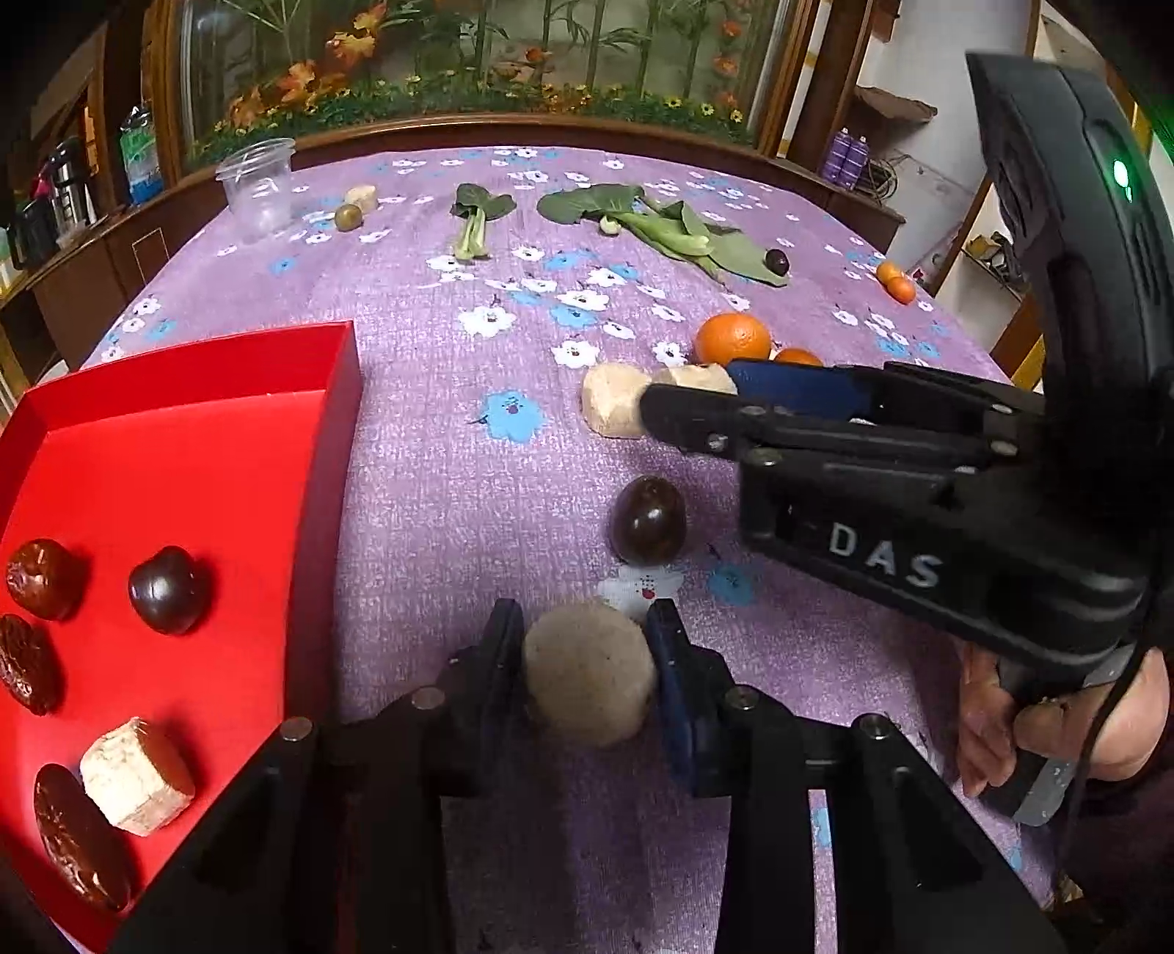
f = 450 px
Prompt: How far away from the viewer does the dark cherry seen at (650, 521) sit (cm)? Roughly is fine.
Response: 13 cm

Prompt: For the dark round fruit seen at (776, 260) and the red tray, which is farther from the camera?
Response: the dark round fruit

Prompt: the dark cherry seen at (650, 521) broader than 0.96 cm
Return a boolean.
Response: true

